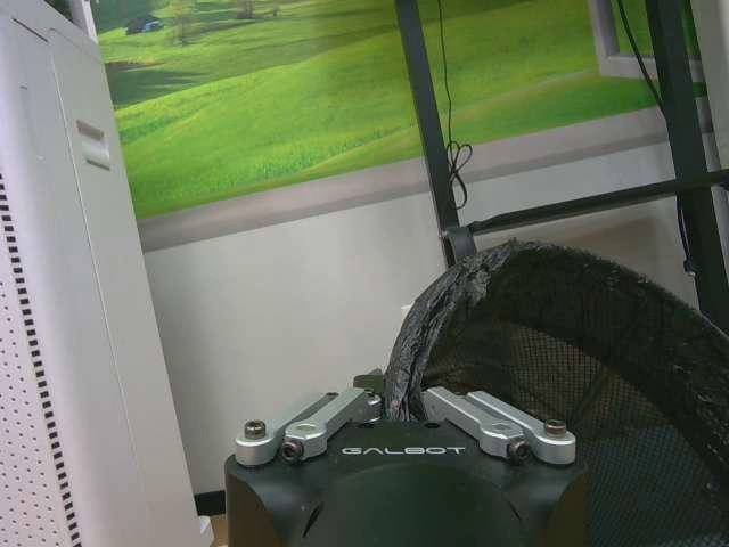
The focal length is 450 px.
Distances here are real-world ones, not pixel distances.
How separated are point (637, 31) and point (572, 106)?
0.21m

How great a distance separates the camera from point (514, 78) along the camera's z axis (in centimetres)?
102.5

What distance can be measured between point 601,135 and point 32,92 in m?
1.09

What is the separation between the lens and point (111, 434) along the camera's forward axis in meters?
0.66

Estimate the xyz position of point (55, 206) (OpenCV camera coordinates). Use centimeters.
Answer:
(-43.9, -10.7, 63.1)

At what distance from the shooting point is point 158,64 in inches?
42.33

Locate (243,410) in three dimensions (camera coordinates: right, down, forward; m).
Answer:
(-0.301, 0.319, 1.110)

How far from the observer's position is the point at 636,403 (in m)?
0.28

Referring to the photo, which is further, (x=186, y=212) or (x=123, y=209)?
(x=186, y=212)

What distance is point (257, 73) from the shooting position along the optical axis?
3.483 feet

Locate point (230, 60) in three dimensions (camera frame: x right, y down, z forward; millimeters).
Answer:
(-320, -528, 1064)

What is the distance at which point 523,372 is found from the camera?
0.920ft

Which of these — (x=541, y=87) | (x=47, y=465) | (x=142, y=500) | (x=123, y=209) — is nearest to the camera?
(x=47, y=465)

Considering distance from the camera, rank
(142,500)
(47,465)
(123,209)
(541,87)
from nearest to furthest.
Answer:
(47,465)
(142,500)
(123,209)
(541,87)

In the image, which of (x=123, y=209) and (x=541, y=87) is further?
(x=541, y=87)

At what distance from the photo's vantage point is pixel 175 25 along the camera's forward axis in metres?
1.07

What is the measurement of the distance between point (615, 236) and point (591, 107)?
30.0 cm

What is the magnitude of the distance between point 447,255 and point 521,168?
30.9 centimetres

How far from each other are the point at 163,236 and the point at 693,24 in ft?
4.27

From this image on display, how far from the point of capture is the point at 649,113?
1.01m

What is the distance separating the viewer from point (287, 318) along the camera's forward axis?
109.0cm

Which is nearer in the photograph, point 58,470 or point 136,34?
point 58,470

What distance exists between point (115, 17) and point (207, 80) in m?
0.27
